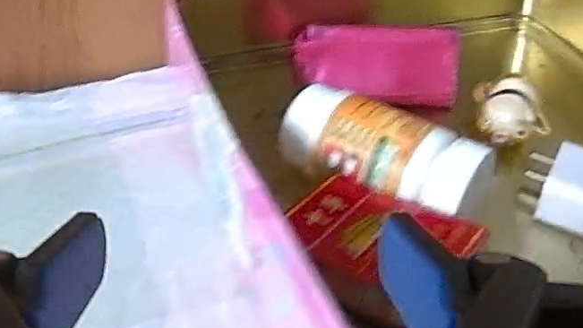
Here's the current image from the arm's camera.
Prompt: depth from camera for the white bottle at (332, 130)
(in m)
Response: approximately 0.332 m

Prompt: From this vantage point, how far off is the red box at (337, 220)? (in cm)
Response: approximately 29.6 cm

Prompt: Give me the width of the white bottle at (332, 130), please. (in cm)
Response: approximately 4.2 cm

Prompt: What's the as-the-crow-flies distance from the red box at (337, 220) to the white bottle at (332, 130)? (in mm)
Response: approximately 52 mm

